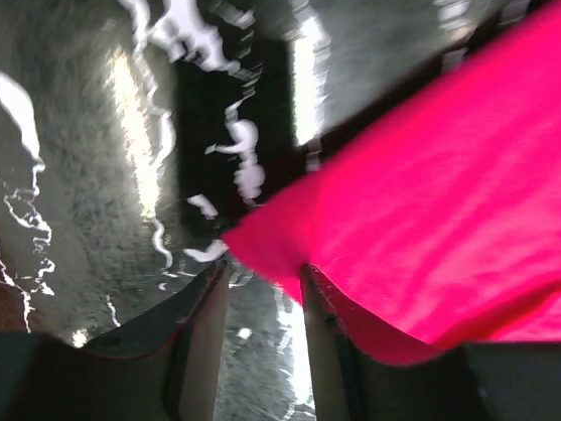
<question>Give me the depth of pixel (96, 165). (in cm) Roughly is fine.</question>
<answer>About 13 cm</answer>
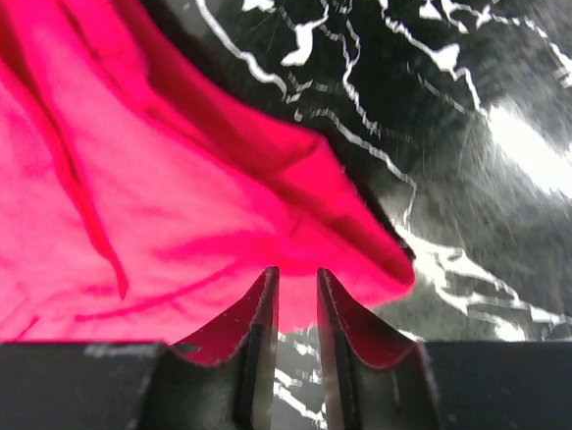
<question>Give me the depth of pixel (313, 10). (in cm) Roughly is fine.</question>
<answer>About 13 cm</answer>
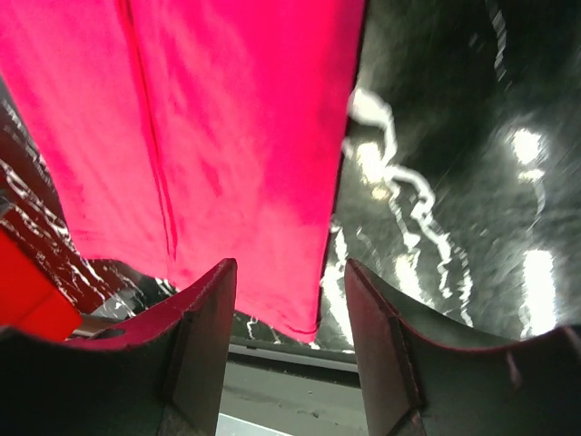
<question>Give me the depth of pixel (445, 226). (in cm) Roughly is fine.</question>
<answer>About 17 cm</answer>
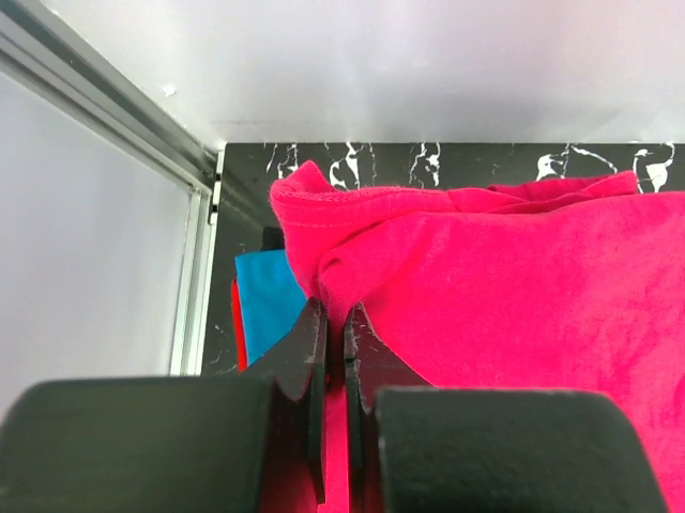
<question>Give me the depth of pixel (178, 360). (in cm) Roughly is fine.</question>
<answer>About 35 cm</answer>
